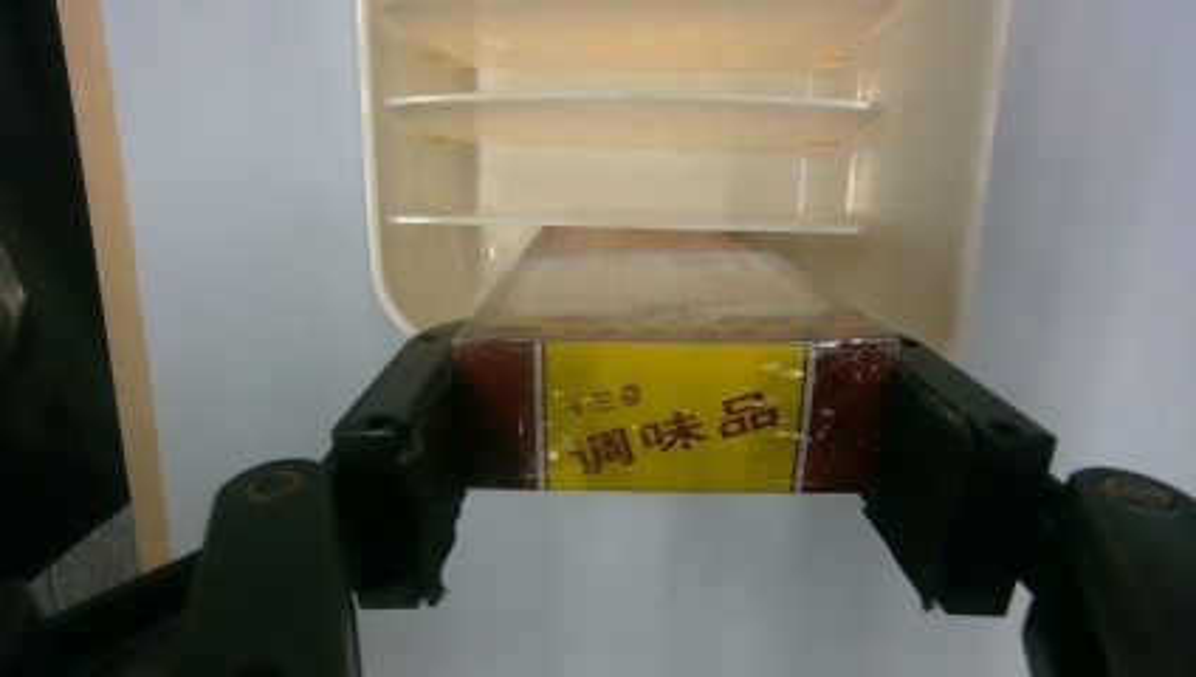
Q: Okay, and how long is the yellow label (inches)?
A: 1.4 inches.
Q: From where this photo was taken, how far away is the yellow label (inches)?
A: 3.2 inches.
